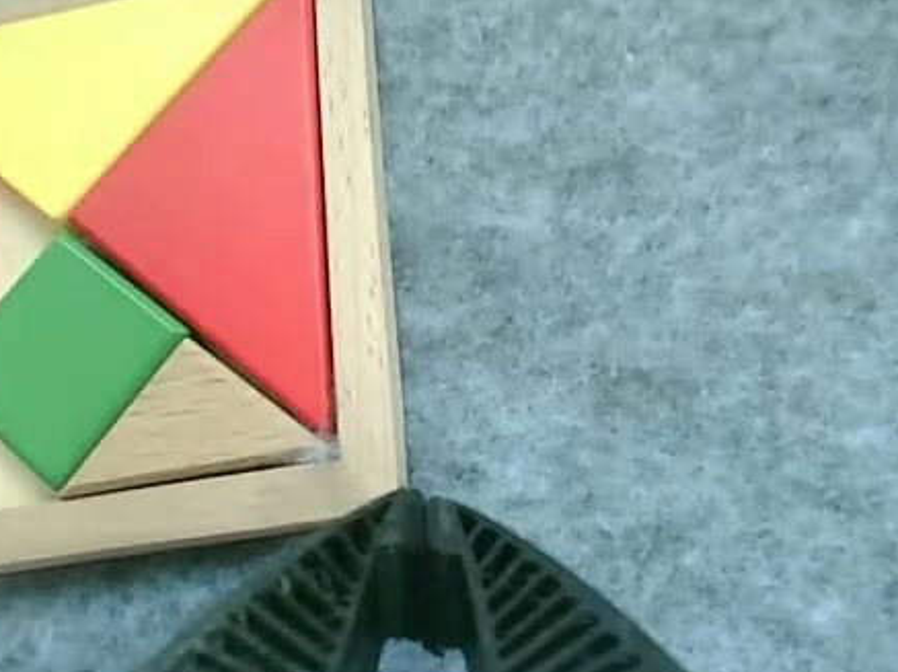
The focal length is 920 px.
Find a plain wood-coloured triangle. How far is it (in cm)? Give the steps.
Position in the image: (200, 424)
Endpoints: (174, 352), (194, 476)
Apparent span = √((194 - 174)² + (476 - 352)²) = 126 px
Physical span ≈ 2.1 cm
Distance = focal length · physical span / apparent span = 920 · 2.1 / 126 = 15.3 cm
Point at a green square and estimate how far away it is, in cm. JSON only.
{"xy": [72, 346], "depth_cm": 16.0}
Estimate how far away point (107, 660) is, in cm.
15.2
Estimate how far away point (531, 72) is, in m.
0.171
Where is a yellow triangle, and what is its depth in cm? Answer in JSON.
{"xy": [48, 95], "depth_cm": 17.8}
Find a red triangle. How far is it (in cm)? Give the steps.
Position in the image: (208, 208)
Endpoints: (74, 210), (320, 198)
Apparent span = √((320 - 74)² + (210 - 198)²) = 246 px
Physical span ≈ 4.6 cm
Distance = focal length · physical span / apparent span = 920 · 4.6 / 246 = 17.2 cm
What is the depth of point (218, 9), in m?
0.178
